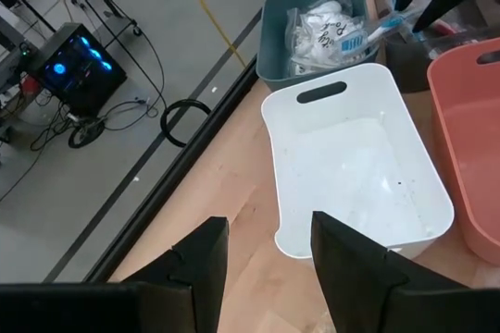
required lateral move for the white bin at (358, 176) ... right
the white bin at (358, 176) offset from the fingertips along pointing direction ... 22 cm
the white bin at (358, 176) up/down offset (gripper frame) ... 7 cm down
